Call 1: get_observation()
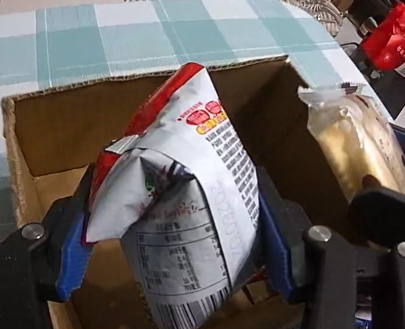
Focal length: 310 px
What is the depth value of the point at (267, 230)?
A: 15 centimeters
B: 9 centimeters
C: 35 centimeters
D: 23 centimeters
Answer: B
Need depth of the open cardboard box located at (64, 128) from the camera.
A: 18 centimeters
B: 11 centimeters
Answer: A
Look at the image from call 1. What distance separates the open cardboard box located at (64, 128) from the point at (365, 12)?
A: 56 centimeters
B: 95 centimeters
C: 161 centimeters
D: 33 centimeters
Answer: C
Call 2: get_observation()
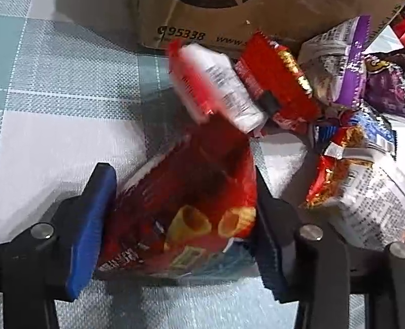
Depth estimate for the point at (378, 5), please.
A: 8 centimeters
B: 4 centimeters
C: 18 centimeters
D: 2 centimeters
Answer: C
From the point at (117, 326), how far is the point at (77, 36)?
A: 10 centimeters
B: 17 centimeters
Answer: B
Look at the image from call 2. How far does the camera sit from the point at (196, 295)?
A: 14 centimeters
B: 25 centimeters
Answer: A
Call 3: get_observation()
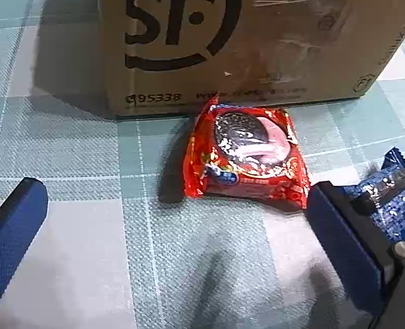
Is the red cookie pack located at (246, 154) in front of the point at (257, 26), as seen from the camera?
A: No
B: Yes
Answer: A
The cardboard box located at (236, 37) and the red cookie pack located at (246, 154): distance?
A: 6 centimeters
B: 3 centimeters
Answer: A
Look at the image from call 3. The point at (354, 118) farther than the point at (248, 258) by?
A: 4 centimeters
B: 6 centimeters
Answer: B
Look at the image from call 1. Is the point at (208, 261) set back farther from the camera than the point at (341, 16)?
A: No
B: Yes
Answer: A
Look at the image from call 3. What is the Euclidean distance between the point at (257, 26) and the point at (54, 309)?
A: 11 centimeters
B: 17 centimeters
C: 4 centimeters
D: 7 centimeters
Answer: B
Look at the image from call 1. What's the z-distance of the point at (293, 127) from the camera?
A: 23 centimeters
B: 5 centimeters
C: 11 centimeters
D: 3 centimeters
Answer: A
